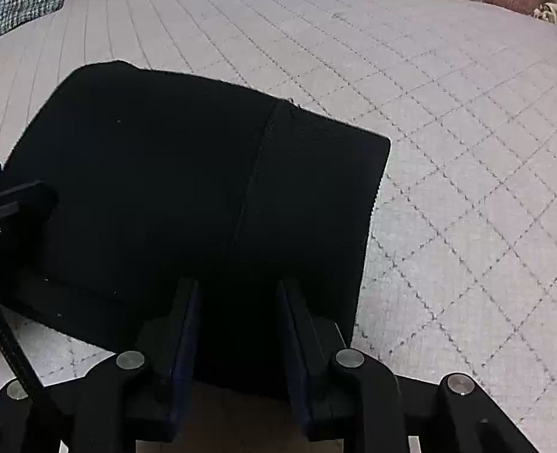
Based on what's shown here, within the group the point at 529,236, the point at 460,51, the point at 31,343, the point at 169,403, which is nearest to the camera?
the point at 169,403

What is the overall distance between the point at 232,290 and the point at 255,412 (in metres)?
0.051

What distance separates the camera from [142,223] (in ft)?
0.485

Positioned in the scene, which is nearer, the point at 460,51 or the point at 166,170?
the point at 166,170

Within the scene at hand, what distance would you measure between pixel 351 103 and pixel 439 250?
0.115 m

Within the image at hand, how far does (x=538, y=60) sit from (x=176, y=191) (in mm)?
425

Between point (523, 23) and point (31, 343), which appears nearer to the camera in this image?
point (31, 343)

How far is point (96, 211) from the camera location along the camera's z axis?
0.150m

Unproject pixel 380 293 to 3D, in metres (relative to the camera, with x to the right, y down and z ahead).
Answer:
(0.048, 0.031, 0.166)

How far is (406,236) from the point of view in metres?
0.183

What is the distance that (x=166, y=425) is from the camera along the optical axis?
0.219 feet

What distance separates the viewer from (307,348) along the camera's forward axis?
0.088 metres

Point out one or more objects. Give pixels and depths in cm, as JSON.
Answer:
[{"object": "pants", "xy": [170, 163], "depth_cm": 15.7}]

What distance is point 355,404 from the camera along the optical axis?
7.2cm

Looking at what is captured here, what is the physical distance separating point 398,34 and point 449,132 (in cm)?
13.0

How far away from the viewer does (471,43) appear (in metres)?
0.309

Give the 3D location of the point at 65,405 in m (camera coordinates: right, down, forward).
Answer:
(-0.046, 0.042, 0.065)

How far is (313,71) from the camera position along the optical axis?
25.2cm
